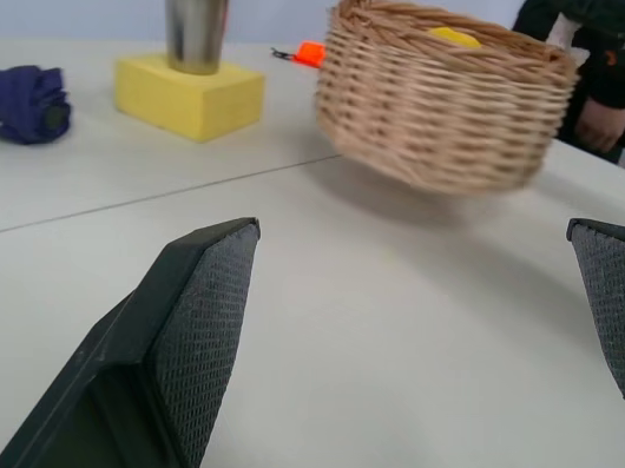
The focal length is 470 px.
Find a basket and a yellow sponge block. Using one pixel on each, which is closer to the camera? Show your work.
Basket: pixel (452, 118), depth ~ 29.0 cm
Yellow sponge block: pixel (198, 106), depth ~ 40.2 cm
Compare the depths: 29.0 < 40.2
Answer: basket
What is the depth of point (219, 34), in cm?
43.0
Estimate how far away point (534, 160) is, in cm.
31.7
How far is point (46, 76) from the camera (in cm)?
33.5
